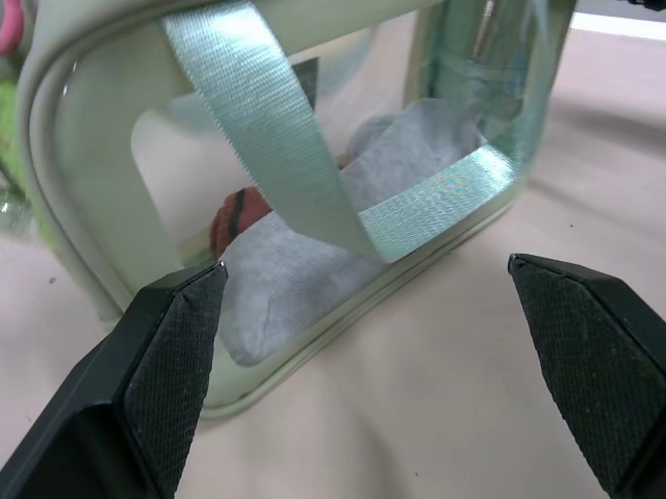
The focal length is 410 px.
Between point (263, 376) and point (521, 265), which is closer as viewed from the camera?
point (521, 265)

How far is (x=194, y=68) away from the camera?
0.097 m

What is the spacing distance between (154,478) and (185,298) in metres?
0.031

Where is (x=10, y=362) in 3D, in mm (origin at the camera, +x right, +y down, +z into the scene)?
(-151, 53, 189)

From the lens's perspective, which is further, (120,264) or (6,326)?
(6,326)

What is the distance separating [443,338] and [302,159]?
0.390 feet

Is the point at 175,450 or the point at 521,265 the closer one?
the point at 175,450

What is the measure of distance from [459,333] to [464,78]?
159mm

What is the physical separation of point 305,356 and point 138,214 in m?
0.101

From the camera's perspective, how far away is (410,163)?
26.8cm

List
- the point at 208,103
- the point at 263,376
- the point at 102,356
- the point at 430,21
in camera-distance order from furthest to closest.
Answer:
the point at 430,21
the point at 263,376
the point at 208,103
the point at 102,356

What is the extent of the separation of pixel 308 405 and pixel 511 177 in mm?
141

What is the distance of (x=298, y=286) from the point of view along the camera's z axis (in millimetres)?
206

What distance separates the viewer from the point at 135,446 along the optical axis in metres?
0.059

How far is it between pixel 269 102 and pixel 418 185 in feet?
0.282

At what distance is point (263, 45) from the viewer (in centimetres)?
10.1

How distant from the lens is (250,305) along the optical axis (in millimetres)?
197

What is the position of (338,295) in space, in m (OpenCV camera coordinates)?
(0.002, 0.023, 0.205)

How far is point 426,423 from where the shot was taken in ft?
0.526

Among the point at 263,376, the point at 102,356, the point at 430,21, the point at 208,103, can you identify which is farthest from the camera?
the point at 430,21

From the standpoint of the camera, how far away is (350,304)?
203mm

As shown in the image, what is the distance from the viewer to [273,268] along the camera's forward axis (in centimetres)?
21.1

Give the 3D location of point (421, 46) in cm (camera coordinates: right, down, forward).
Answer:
(5.4, -12.5, 24.9)
